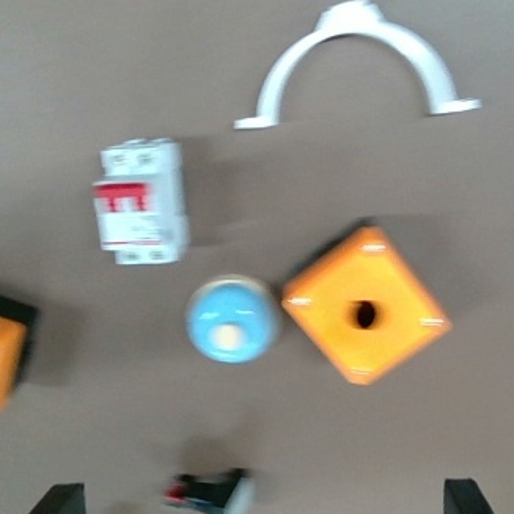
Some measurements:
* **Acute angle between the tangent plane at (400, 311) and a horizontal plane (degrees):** 1
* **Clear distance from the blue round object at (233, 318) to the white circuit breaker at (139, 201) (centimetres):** 3.1
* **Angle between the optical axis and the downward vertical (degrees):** 19
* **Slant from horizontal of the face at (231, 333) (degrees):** 2
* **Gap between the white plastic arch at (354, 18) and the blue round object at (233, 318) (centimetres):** 10.6
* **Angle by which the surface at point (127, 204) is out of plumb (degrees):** 81
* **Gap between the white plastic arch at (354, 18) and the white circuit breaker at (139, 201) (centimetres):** 4.1
